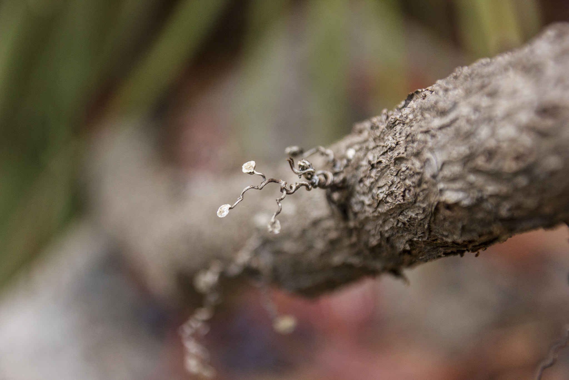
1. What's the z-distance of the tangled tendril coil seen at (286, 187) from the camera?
94 mm.
